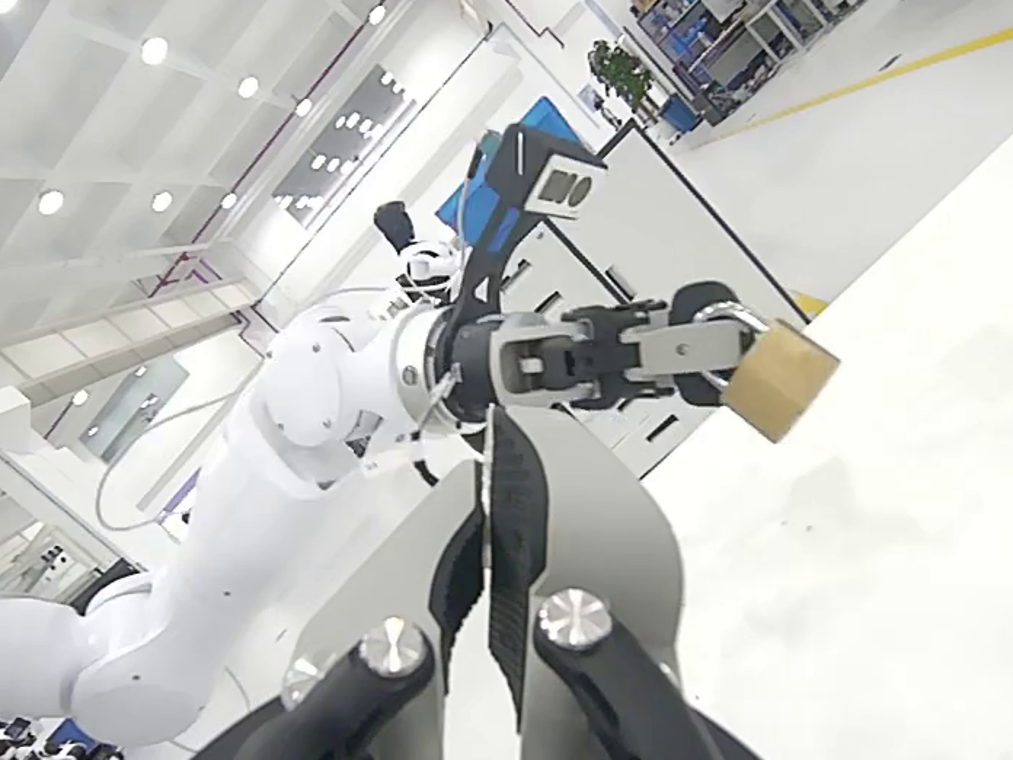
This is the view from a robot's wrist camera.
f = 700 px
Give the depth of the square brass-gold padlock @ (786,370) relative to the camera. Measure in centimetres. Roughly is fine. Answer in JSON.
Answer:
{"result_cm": 30}
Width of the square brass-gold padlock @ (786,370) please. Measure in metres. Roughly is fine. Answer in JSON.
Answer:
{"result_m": 0.03}
